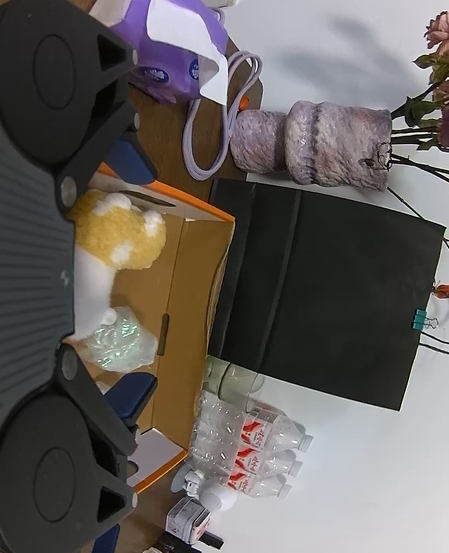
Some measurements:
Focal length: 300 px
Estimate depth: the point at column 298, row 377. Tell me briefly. Approximately 36.7 cm.
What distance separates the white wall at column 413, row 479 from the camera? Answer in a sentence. It's roughly 37.1 cm from the lens.
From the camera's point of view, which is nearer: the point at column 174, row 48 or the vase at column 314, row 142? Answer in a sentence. The point at column 174, row 48 is the nearer one.
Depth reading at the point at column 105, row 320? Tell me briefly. Maybe 22.7 cm.
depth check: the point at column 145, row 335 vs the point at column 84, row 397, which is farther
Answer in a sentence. The point at column 145, row 335 is the farther one.
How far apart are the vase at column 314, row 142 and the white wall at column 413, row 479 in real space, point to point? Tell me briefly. Best guess: 61.0 cm.
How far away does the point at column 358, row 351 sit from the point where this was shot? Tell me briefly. 34.3 cm from the camera.
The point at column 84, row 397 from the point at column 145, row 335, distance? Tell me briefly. Roughly 21.5 cm.
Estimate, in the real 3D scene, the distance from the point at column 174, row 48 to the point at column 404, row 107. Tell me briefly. Roughly 31.4 cm in a straight line.
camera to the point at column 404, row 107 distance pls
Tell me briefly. Roughly 29.9 cm from the viewpoint.
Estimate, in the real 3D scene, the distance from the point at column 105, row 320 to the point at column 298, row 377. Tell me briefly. Around 26.0 cm, point to point.
